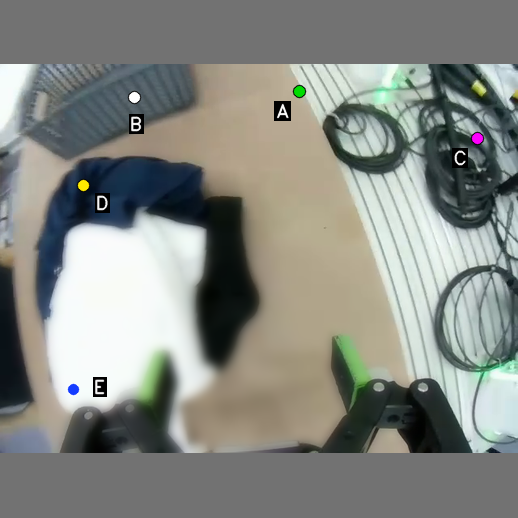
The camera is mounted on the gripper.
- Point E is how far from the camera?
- Point E is at a depth of 261 mm.
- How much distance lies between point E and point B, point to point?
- The actual distance between point E and point B is close to 406 mm.
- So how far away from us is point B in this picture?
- The range from the camera to point B is 367 mm.
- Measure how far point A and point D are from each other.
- distance from point A to point D is roughly 357 mm
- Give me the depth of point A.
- The distance from the camera to point A comes out to 424 mm.
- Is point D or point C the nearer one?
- Of point D and point C, the lower depth value goes to point D.
